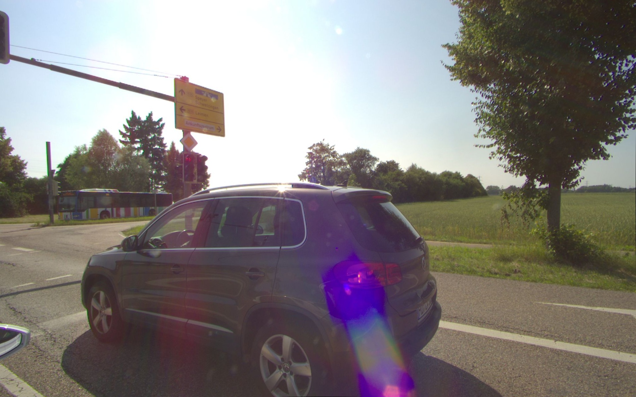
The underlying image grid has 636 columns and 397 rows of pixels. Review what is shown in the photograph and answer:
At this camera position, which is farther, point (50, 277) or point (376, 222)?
point (50, 277)

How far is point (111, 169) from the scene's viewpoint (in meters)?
43.6

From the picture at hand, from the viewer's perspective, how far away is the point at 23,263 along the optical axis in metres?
8.62

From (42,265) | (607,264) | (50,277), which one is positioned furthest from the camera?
(42,265)

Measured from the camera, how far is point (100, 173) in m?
43.4

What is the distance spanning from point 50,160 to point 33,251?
2009 cm

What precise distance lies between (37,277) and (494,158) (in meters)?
11.6

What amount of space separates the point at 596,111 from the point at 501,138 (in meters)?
1.99

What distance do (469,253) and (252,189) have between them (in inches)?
334

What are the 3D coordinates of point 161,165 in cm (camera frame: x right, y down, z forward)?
(-2987, -716, 6200)

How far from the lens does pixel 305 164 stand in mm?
73412

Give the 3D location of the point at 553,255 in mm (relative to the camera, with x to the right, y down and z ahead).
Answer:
(5700, 1181, 7891)

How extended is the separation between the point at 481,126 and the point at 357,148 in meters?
42.7

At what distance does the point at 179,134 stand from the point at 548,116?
42.7 ft

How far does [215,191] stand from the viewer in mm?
3047

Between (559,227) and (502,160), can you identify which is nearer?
(559,227)

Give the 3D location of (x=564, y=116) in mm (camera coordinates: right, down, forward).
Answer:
(5408, -1868, 7154)

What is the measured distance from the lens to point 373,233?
7.35ft

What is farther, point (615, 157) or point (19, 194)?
point (19, 194)

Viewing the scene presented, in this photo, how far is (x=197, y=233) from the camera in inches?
118

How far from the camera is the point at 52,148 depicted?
26.1 meters

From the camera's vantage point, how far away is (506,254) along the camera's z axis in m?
8.38

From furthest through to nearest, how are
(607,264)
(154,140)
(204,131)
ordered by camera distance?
1. (154,140)
2. (204,131)
3. (607,264)
